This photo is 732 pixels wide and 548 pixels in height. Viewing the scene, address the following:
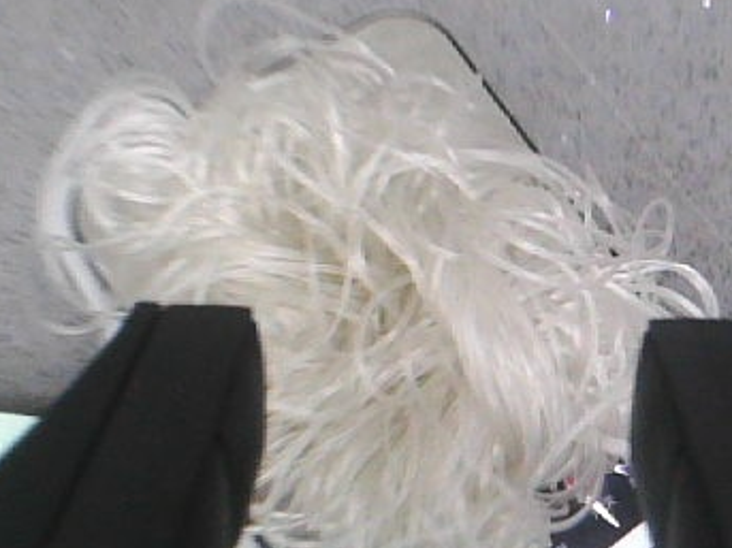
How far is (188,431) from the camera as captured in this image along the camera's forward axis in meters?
0.094

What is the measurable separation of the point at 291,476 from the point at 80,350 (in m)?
0.097

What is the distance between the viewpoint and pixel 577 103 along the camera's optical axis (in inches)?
15.21

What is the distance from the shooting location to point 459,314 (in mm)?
260

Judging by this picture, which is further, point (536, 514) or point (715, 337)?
point (536, 514)

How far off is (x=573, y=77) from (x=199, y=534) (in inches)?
12.91

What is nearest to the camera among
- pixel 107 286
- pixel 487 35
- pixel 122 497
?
pixel 122 497

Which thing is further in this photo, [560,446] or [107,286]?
[107,286]

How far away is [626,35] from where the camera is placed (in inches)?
15.65

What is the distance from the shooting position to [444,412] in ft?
0.872

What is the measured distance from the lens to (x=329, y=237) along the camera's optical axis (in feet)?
0.919

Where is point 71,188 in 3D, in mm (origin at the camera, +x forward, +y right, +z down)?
(358, -97, -29)

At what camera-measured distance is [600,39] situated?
39.6cm

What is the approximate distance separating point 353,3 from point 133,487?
0.332m

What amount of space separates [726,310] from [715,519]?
0.293 metres

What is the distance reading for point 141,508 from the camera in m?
0.085

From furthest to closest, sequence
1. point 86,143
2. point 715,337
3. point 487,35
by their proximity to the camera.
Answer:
point 487,35
point 86,143
point 715,337

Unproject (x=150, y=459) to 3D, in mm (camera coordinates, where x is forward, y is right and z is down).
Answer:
(90, -17, 15)

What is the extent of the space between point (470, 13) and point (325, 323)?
169mm

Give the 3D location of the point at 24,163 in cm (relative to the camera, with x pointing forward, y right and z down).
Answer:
(36.5, -11.5, -3.8)

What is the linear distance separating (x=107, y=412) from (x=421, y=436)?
17.9cm

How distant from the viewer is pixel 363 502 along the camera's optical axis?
10.78 inches

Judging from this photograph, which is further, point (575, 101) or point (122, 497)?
point (575, 101)
